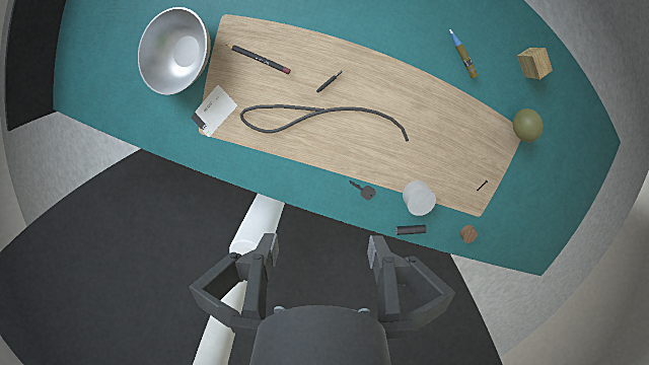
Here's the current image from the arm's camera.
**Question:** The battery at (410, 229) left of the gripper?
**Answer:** No

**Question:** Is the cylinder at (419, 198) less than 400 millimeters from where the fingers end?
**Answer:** Yes

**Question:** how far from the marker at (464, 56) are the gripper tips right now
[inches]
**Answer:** About 15.1 inches.

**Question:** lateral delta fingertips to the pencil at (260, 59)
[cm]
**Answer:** Should be 10.4 centimeters left.

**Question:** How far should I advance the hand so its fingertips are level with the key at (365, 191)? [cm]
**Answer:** The key at (365, 191) is 27.1 centimeters ahead.

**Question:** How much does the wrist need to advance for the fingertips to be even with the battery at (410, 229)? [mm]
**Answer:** About 260 millimeters, forward only.

